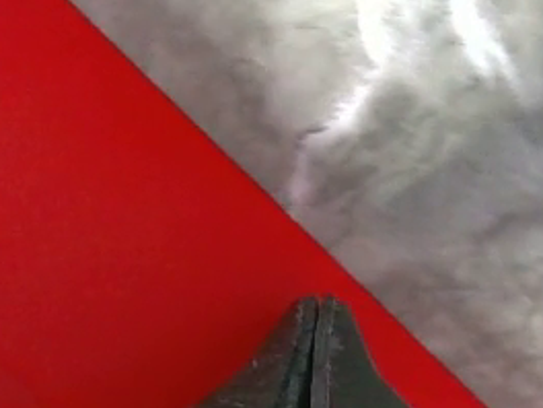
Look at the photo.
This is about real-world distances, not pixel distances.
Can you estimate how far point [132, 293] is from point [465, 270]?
2.3 inches.
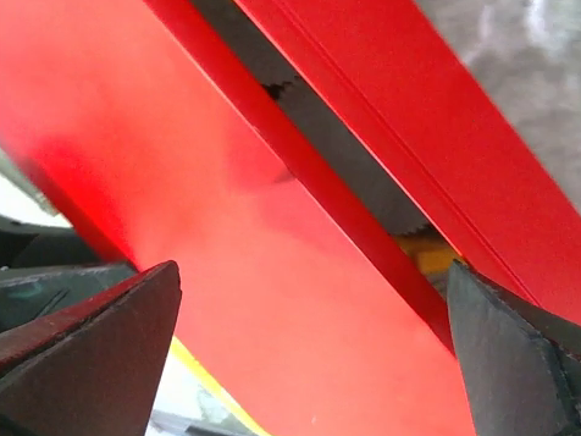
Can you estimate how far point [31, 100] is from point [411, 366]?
7.8 inches.
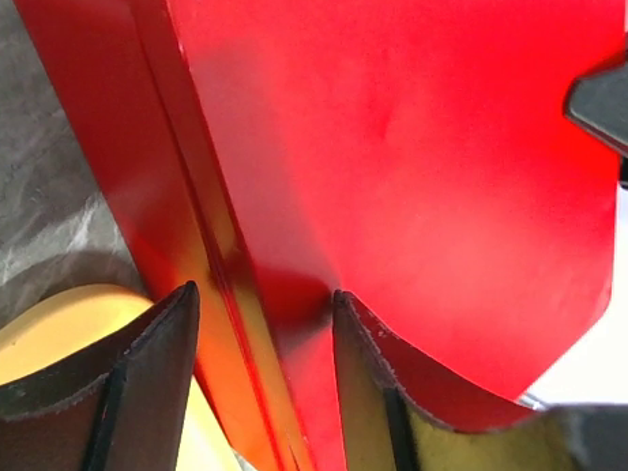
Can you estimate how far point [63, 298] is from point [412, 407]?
4.9 inches.
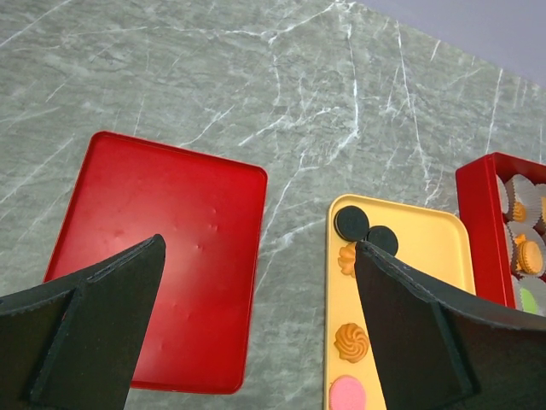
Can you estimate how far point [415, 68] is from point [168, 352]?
22.3 inches.
